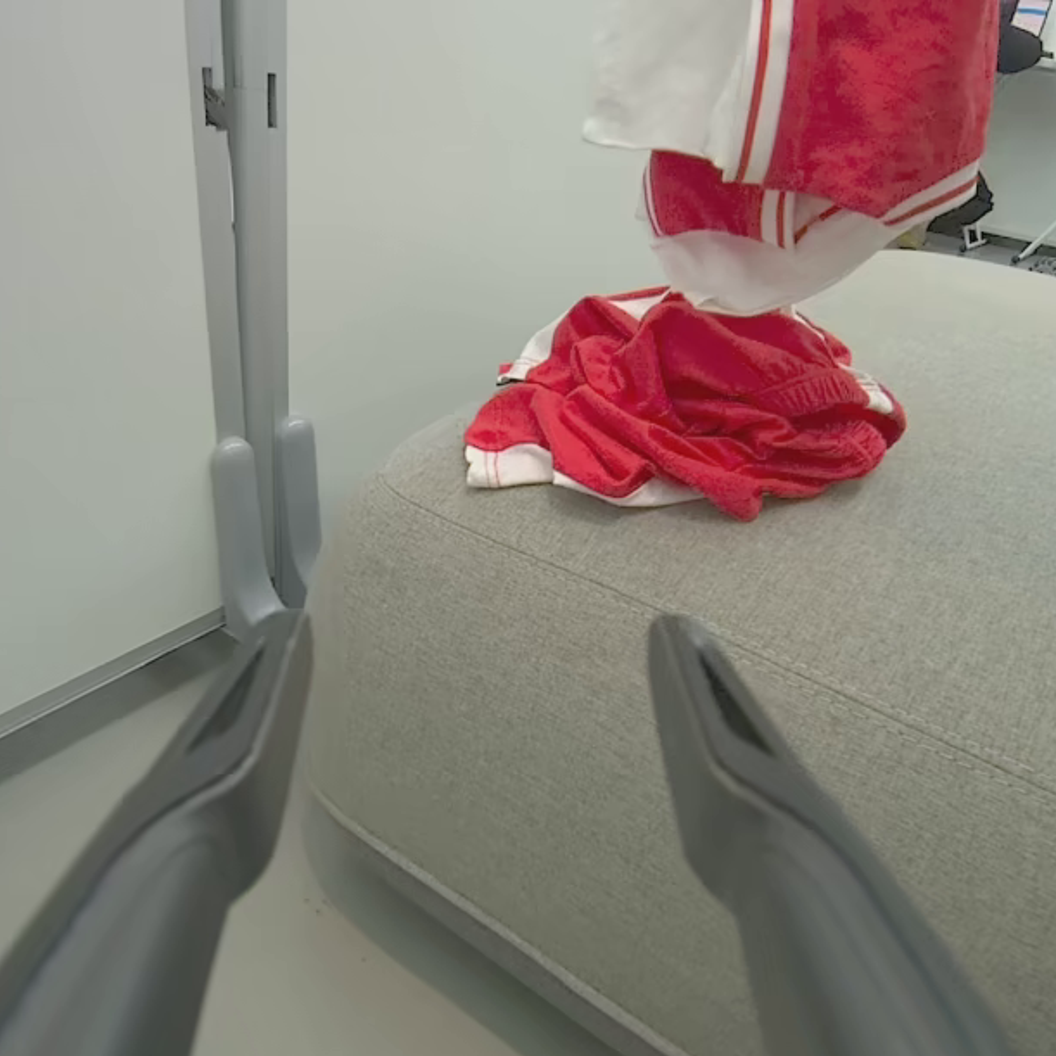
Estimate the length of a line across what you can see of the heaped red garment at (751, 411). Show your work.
True span ≈ 20.0 cm
Opposite edges: (517, 381), (901, 431)
Apparent span = √((901 - 517)² + (431 - 381)²) = 387 px
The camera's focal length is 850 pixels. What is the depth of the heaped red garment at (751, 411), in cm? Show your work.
Distance from the camera = focal length · true span / apparent span = 850 · 20.0 / 387 = 43.9 cm
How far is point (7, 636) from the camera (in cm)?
61.0
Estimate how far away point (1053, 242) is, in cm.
317.8
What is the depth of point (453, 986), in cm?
56.2
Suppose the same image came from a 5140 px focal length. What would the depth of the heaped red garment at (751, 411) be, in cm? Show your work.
Distance from the camera = focal length · true span / apparent span = 5140 · 20.0 / 387 = 265.6 cm
